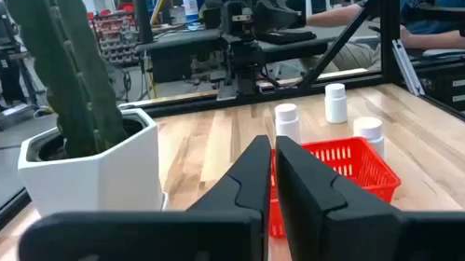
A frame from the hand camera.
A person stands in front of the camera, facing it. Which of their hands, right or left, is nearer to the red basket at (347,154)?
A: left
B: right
A: left
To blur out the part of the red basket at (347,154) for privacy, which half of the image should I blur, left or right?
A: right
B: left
A: right
